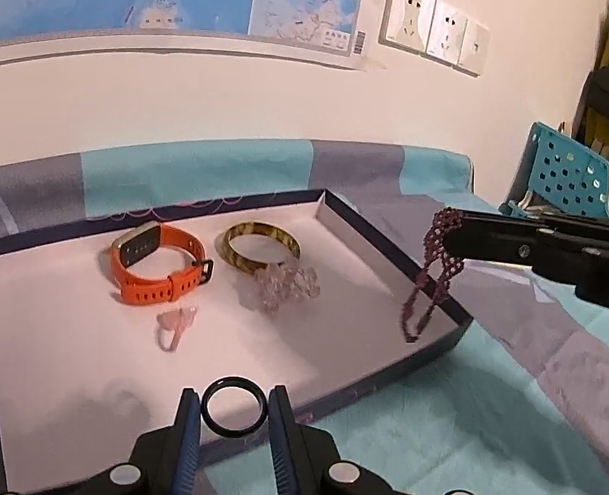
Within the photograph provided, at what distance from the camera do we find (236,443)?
0.156 meters

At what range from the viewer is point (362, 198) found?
1.484ft

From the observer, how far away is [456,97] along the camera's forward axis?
582 millimetres

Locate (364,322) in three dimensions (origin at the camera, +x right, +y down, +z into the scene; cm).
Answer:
(4.4, 5.3, 27.7)

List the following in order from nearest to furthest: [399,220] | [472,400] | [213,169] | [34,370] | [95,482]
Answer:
[95,482] < [34,370] < [472,400] < [213,169] < [399,220]

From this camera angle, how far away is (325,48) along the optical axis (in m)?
0.403

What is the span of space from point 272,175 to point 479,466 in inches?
13.56

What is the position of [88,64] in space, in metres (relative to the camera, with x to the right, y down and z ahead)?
(-0.174, -0.165, 0.273)

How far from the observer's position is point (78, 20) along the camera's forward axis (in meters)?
0.245

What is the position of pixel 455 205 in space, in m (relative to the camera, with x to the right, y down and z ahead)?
(0.217, -0.064, 0.530)

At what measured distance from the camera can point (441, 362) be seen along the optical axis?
0.263 meters

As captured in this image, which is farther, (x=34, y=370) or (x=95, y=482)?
(x=34, y=370)

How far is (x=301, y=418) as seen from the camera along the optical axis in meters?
0.181

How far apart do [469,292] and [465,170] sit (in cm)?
37.5

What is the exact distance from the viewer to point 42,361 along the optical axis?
0.572 feet

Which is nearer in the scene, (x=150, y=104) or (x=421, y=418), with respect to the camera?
(x=421, y=418)

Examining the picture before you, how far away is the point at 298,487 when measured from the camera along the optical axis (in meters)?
0.072

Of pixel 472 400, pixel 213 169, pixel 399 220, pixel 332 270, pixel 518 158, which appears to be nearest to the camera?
pixel 472 400

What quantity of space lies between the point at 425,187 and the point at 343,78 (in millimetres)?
238

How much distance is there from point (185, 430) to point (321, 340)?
0.167 m

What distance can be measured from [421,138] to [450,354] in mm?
405

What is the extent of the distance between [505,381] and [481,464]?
0.279 feet

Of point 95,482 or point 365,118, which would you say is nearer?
point 95,482
